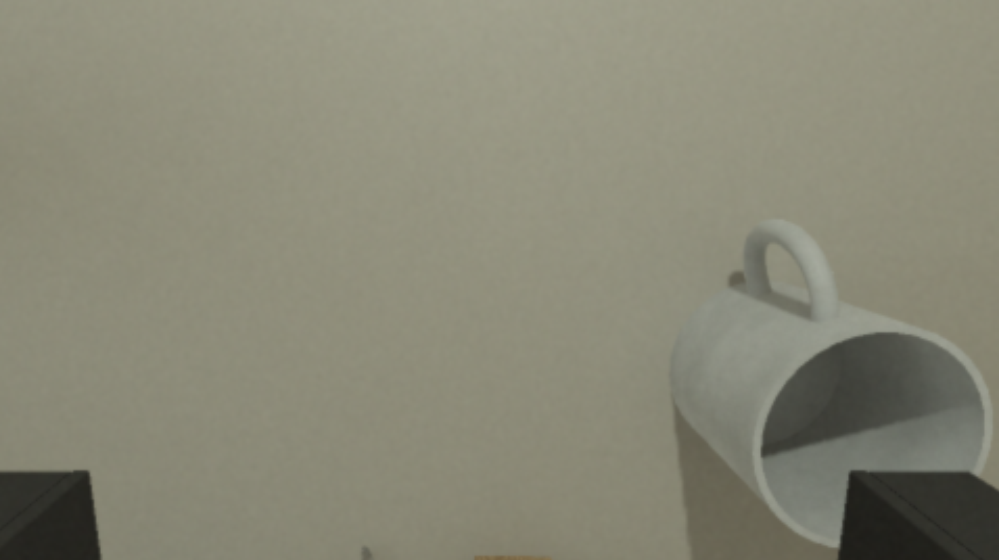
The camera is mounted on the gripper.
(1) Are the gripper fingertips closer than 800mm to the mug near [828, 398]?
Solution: yes
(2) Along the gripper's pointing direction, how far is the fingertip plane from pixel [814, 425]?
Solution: Along where the gripper points, the separation between its tips and pixel [814, 425] is 281mm.
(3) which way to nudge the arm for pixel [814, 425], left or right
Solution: With respect to the fingers, pixel [814, 425] is located on the right.
